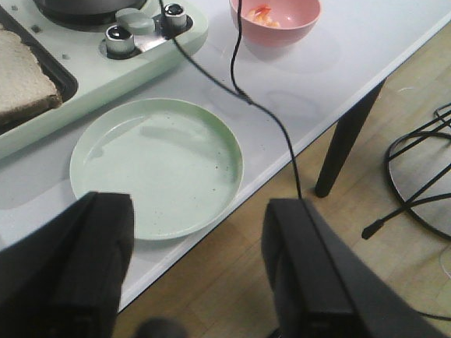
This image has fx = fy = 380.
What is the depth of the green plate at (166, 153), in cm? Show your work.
Physical size ≈ 18.1 cm
Edges: (95, 121), (224, 210)
Size in the image = sqrt((224 - 95)^2 + (210 - 121)^2) = 157 px
Depth = focal length * physical size / size in the image = 380 * 18.1 / 157 = 43.8 cm
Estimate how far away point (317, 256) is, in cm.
8.7
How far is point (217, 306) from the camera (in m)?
1.091
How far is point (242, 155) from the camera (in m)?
0.425
